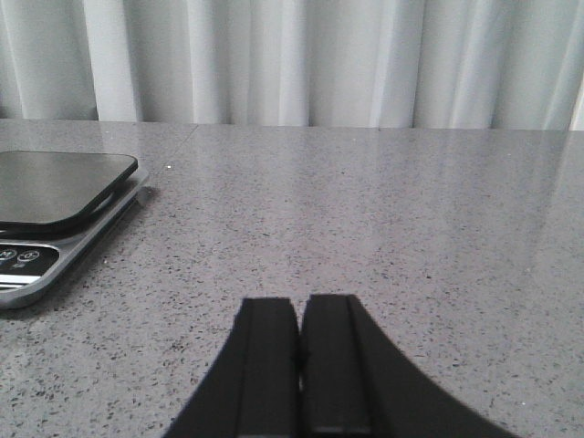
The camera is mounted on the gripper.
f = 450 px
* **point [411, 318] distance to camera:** 10.6 inches
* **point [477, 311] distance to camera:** 10.9 inches
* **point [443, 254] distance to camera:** 13.5 inches
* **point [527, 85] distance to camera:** 27.5 inches
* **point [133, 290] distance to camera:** 11.4 inches
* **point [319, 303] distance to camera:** 4.1 inches
